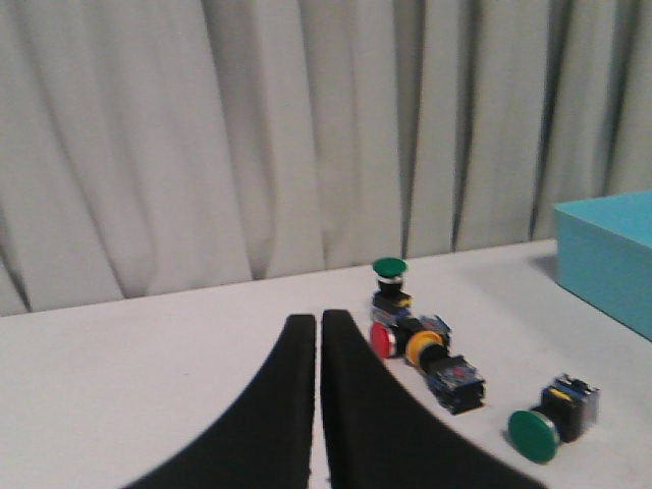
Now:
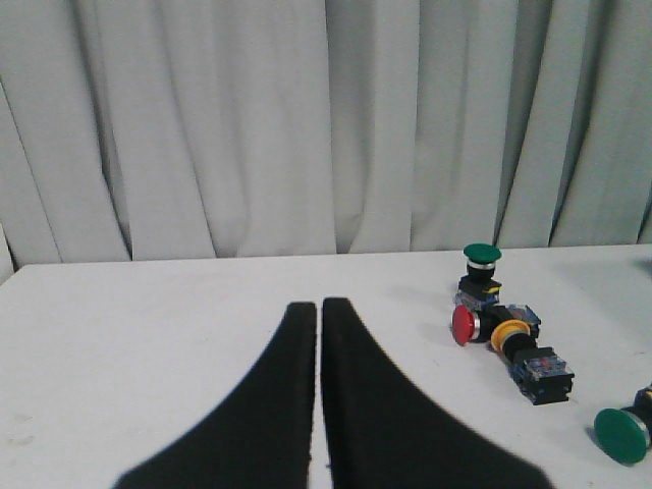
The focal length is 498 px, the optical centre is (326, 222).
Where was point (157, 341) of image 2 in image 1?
[59, 402]
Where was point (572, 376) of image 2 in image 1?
[483, 382]
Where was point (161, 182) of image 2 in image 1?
[51, 225]
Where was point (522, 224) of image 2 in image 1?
[427, 233]
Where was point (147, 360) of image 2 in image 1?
[48, 425]
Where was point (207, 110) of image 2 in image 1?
[96, 144]
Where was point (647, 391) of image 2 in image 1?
[551, 389]
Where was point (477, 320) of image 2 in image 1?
[392, 335]
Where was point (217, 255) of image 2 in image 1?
[125, 296]
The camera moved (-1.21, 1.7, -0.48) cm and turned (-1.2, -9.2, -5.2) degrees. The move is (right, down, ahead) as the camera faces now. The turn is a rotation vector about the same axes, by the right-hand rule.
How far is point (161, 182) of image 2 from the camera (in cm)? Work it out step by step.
Match in image 1: (51, 225)
Lens distortion: small
Without the rotation = (51, 225) rotated by (1.2, 9.2, 5.2) degrees = (149, 195)
Parallax in y = 195 - 182 = 13 px
Pixels from centre = 195 - 222 = -27 px
Depth = (focal length * move down - pixels from centre * move ahead) / parallax = (498 * 1.7 - (-27) * (-0.48)) / 13 = (846.6 - 12.96) / 13 = 833.64 / 13 = 64.1 cm
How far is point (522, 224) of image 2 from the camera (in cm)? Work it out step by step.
Match in image 1: (427, 233)
Lens distortion: small
Without the rotation = (427, 233) rotated by (1.2, 9.2, 5.2) degrees = (513, 236)
Parallax in y = 236 - 224 = 12 px
Pixels from centre = 236 - 222 = 14 px
Depth = (focal length * move down - pixels from centre * move ahead) / parallax = (498 * 1.7 - 14 * (-0.48)) / 12 = (846.6 - (-6.72)) / 12 = 853.32 / 12 = 71.1 cm
